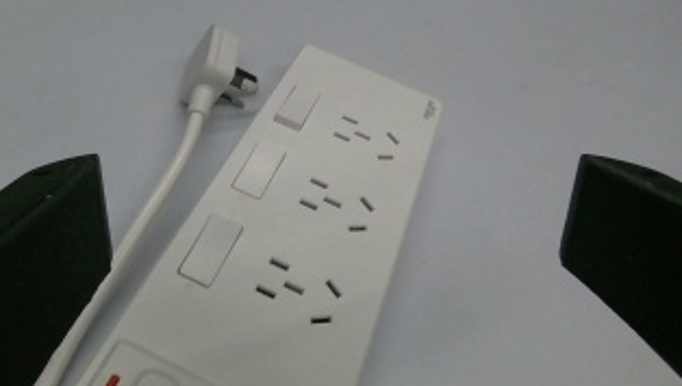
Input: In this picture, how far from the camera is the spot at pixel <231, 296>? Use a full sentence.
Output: The spot at pixel <231, 296> lies at roughly 17.4 centimetres from the camera.
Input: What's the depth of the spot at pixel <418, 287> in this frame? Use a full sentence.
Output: The distance from the camera to the spot at pixel <418, 287> comes out to 22.5 centimetres.
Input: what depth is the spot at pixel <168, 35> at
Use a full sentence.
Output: The camera is separated from the spot at pixel <168, 35> by 27.2 centimetres.
